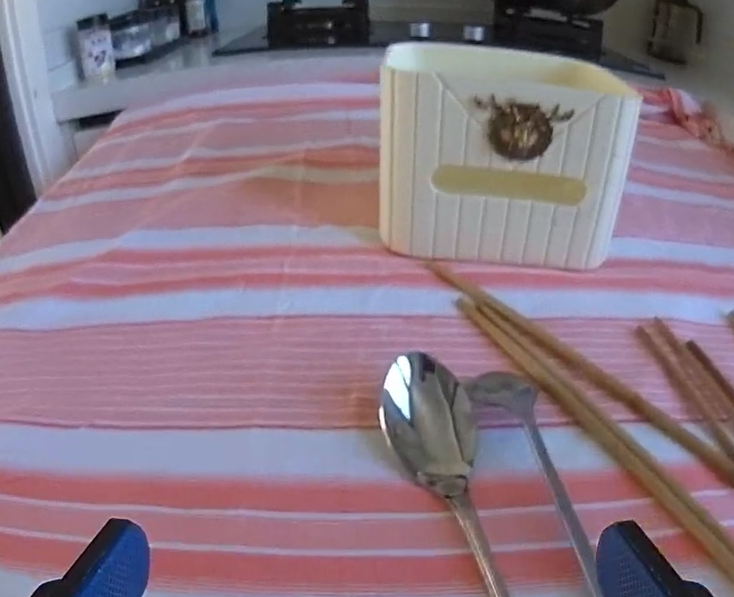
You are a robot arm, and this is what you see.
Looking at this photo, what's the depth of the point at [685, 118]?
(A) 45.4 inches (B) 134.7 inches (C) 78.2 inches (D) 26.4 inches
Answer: (D) 26.4 inches
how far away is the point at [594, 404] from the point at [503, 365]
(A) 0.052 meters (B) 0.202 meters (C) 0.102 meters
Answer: (A) 0.052 meters
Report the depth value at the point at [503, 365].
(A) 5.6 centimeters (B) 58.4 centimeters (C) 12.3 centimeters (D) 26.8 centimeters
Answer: (D) 26.8 centimeters
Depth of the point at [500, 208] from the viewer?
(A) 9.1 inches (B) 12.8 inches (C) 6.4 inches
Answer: (B) 12.8 inches
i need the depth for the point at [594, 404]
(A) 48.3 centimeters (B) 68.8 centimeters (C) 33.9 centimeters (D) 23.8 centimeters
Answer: (D) 23.8 centimeters
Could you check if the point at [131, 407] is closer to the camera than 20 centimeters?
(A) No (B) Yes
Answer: (A) No
